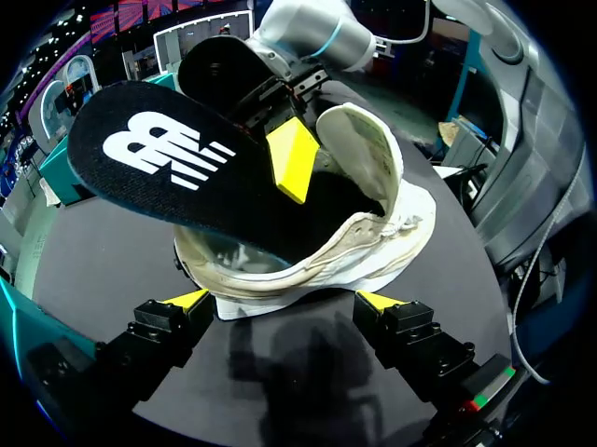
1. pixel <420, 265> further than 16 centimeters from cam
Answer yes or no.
Yes
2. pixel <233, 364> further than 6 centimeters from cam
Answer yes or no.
Yes
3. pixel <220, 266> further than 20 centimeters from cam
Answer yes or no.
No
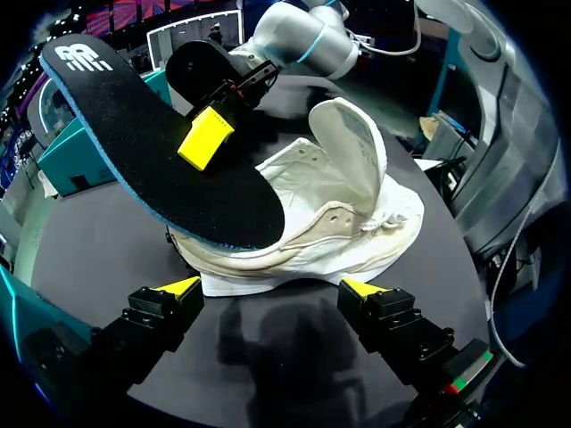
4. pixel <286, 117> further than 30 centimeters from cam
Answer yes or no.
Yes
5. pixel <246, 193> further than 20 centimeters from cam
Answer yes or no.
No
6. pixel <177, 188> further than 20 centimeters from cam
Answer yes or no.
No
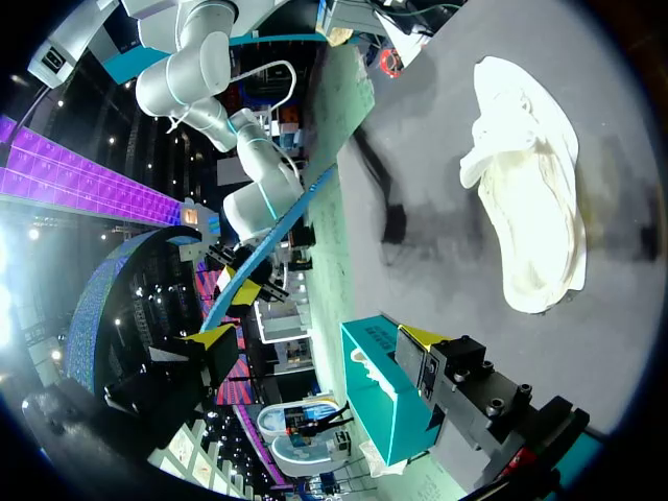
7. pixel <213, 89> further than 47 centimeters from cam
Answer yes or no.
No
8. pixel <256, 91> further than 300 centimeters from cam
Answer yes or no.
Yes
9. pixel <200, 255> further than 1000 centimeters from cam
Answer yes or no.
No
